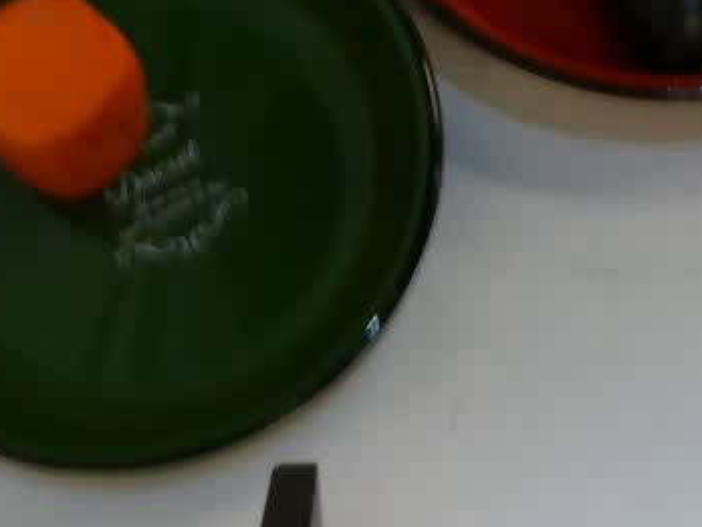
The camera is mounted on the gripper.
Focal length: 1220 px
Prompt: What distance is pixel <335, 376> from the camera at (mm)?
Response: roughly 416 millimeters

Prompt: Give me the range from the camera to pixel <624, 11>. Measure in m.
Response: roughly 0.426 meters

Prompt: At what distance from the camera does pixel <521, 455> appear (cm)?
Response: roughly 41.3 centimeters

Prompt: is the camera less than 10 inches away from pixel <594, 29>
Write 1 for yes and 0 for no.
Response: 0

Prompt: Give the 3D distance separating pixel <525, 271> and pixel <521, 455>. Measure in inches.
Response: roughly 2.6 inches

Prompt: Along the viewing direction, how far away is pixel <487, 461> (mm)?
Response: roughly 414 millimeters

